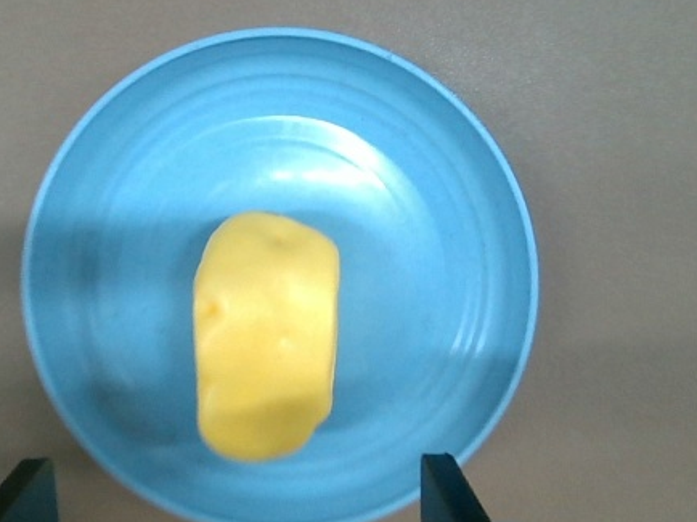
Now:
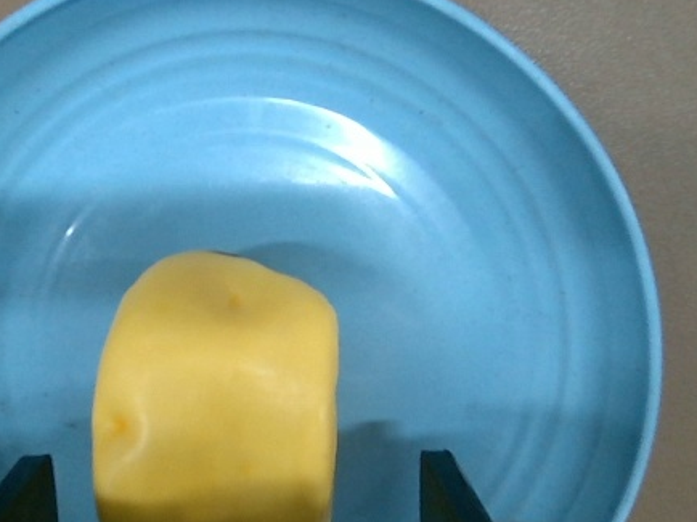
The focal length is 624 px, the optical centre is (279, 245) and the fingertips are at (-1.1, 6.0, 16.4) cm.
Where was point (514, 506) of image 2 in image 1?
[440, 401]
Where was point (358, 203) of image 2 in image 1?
[354, 185]
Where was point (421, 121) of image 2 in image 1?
[394, 133]
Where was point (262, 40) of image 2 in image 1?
[292, 81]
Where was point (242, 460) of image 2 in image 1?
[283, 329]
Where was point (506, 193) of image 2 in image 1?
[448, 180]
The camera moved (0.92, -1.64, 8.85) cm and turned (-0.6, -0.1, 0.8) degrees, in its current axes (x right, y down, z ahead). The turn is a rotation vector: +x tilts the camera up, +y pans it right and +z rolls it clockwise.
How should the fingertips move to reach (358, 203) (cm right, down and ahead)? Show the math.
Same point in image 1: (354, 185)
Lens distortion: small
Corrected for the turn = (354, 185) rotated by (0.6, 0.1, -0.8) degrees = (354, 177)
Disparity in y = 177 - 203 = -26 px
Pixels from centre = 177 - 245 = -68 px
Depth = (focal length * move down - pixels from centre * move ahead) / disparity = (624 * (-1.64) - (-68) * 8.85) / (-26) = (-1023.36 - (-601.8)) / (-26) = -421.56 / (-26) = 16.2 cm
Right of the camera = (x - centre x) * depth / focal length = (358 - 279) * 16.2 / 624 = 2.1 cm
Down from the camera = (y - centre y) * depth / focal length = (203 - 245) * 16.2 / 624 = -1.1 cm
Offset = (right, down, depth) - fingertips = (2.1, -1.1, 16.2) - (-1.1, 6.0, 16.4) = (3.2, -7.1, -0.2) cm
Between the fingers? no
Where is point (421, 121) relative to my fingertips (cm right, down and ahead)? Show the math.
Same point in image 1: (394, 133)
Lens distortion: small, but the shift is too small to rely on once the turn is undone
Depth ~ 15.3 cm
Right of the camera = (x - centre x) * depth / focal length = (421 - 279) * 15.3 / 624 = 3.5 cm
Down from the camera = (y - centre y) * depth / focal length = (121 - 245) * 15.3 / 624 = -3.0 cm
Offset = (right, down, depth) - fingertips = (3.5, -3.0, 15.3) - (-1.1, 6.0, 16.4) = (4.6, -9.0, -1.1) cm
Between the fingers? no
